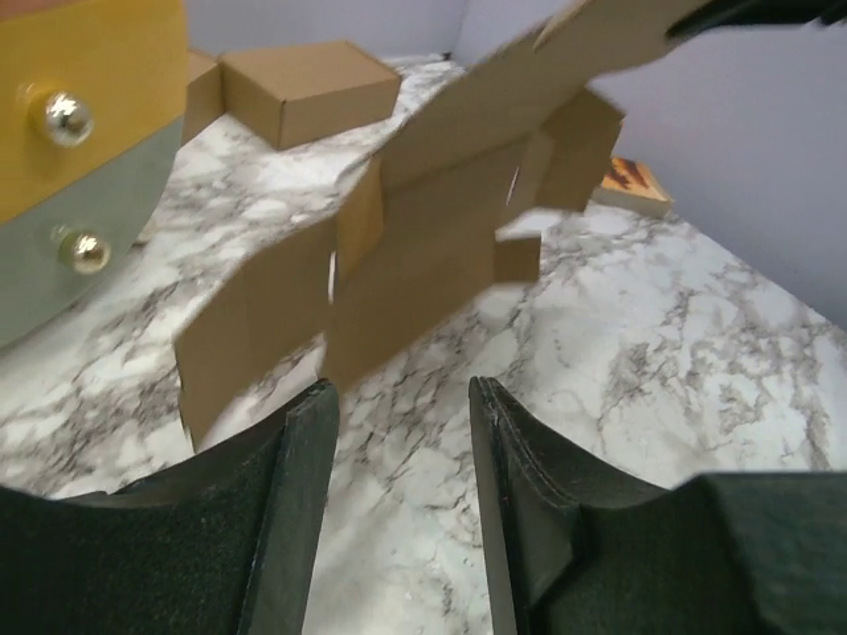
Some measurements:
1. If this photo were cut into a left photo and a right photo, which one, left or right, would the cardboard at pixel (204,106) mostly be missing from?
right
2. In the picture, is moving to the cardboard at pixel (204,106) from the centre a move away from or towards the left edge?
towards
